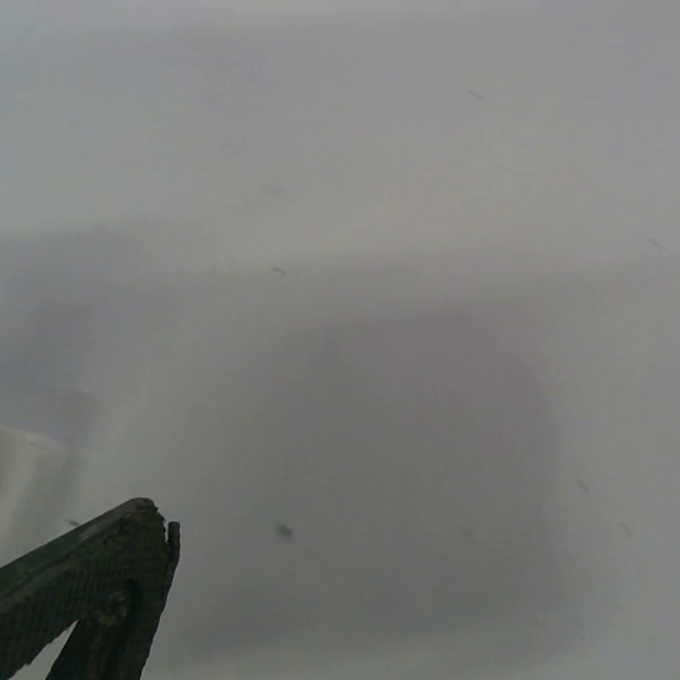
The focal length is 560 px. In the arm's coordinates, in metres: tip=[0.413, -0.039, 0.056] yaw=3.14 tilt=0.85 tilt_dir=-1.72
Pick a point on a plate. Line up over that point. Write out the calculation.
Plate: at (17, 473)
Spot straight below the gripper: (397, 542)
Error right in the image ≈ -0.087 m
Error up in the image ≈ 0.015 m
Image right, in the arm's axes = (cos(yaw), sin(yaw)) = (cos(3.14), sin(3.14)) = (-1.000, 0.002)
Image up, in the arm's axes = (-sin(yaw), cos(yaw)) = (-0.002, -1.000)
Move = error right · image right + error up · image up = -0.087 · (-1.000, 0.002) + 0.015 · (-0.002, -1.000) = (0.087, -0.015) m
Target = tip + move = (0.413, -0.039) + (0.087, -0.015) = (0.500, -0.054) m
Length of the move = √(0.087² + (-0.015)²) = 0.088 m
Already lined up (within 0.02 m)? 0.088 ≥ 0.02, so no
